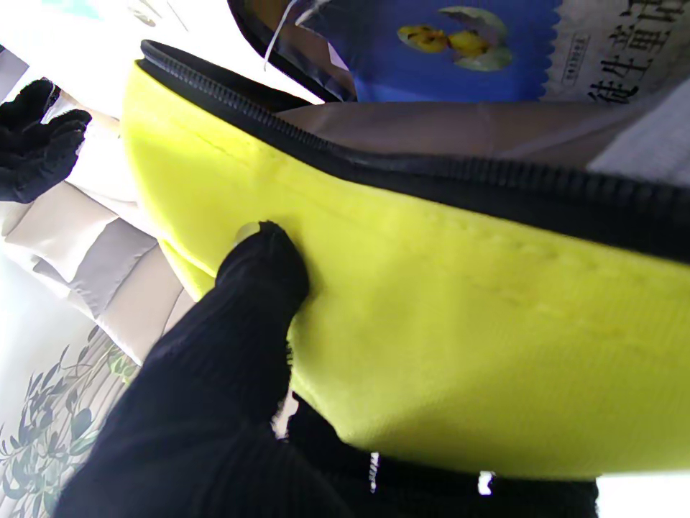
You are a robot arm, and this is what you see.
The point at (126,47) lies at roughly 17.8 inches from the camera.
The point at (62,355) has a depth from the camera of 28.3 inches.
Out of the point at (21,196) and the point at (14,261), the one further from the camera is the point at (14,261).
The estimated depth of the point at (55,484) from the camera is 24.4 inches.
